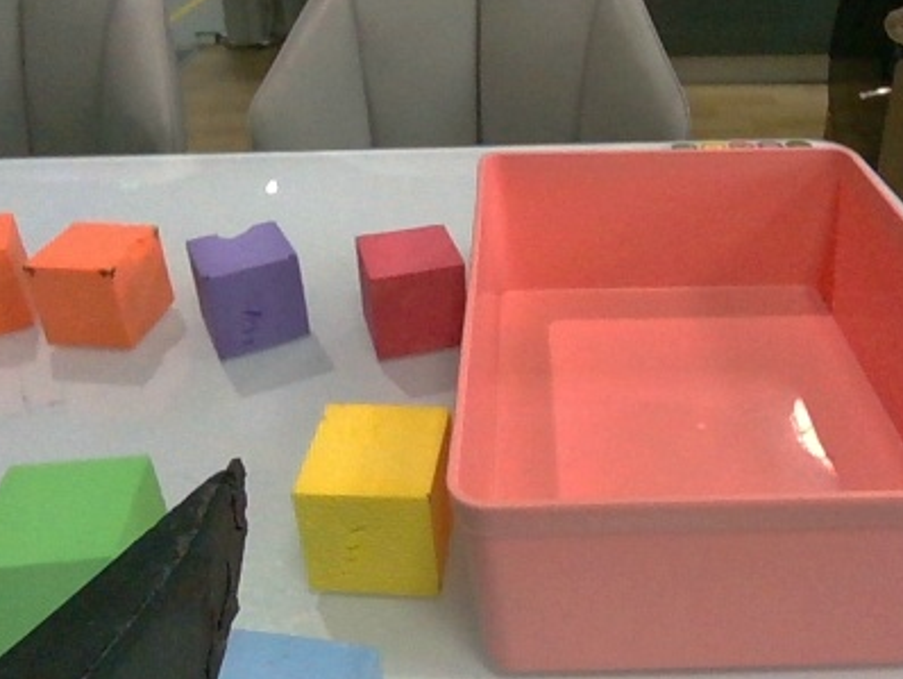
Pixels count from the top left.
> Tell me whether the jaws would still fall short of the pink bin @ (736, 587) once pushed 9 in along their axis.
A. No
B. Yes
A
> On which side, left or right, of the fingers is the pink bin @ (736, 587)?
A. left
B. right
B
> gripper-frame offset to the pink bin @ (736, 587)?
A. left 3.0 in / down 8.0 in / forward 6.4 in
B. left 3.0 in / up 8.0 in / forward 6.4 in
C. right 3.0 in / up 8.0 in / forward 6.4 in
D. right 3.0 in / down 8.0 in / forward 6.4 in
D
